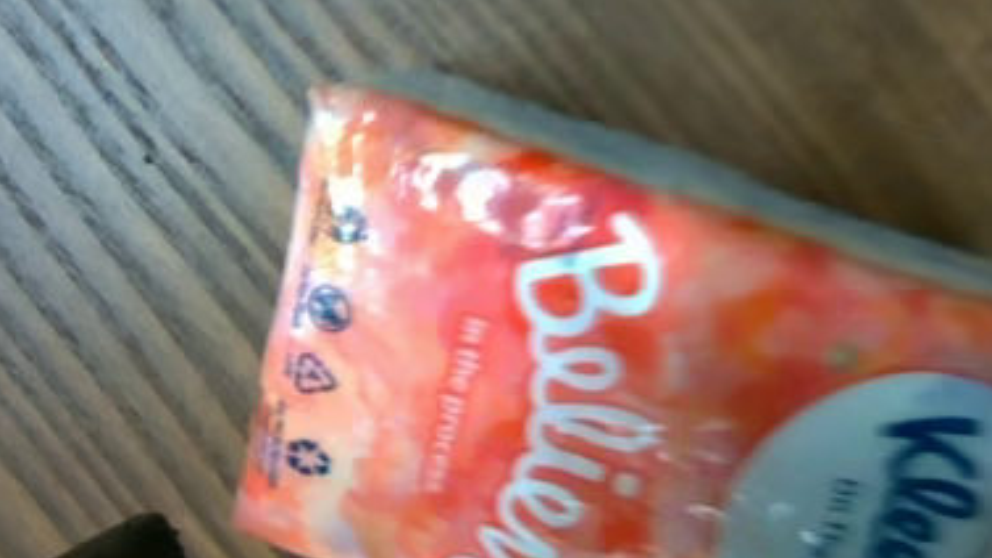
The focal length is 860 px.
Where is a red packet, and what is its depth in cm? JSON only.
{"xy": [661, 411], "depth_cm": 7.5}
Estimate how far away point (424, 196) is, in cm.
7.4
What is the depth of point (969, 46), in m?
0.093
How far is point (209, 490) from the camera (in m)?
0.120
